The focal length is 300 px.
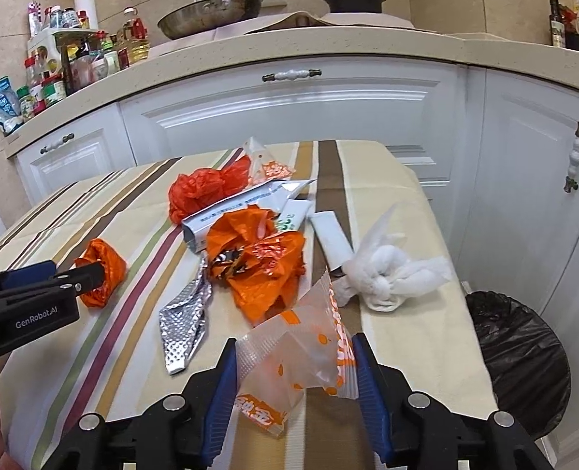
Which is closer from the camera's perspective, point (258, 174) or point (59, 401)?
point (59, 401)

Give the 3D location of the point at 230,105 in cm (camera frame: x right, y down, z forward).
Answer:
(-12.6, -28.4, 59.4)

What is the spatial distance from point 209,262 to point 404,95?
60.9 cm

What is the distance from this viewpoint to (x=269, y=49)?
0.515 metres

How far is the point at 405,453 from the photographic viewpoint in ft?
0.180

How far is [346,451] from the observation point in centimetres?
9.9

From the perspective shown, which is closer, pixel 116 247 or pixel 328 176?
pixel 116 247

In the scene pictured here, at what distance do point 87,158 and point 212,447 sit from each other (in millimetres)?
774

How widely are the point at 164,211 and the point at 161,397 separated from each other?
244 millimetres

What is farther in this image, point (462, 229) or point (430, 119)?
point (462, 229)

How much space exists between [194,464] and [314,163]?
379mm

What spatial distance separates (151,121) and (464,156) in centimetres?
76.3

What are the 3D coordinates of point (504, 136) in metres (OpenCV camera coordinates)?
(0.449, -0.228, 0.485)

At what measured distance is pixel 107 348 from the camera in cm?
16.3

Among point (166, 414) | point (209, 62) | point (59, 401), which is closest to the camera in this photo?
point (166, 414)

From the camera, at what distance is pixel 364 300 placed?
0.569 feet

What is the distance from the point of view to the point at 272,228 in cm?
18.9

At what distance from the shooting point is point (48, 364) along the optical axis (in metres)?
0.151

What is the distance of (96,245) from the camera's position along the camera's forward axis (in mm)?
209

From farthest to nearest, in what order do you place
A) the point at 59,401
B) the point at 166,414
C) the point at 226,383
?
1. the point at 59,401
2. the point at 226,383
3. the point at 166,414

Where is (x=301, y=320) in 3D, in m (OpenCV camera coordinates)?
(0.005, 0.034, 0.114)

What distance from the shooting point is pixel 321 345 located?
0.109 metres

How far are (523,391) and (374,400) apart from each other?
1.613ft
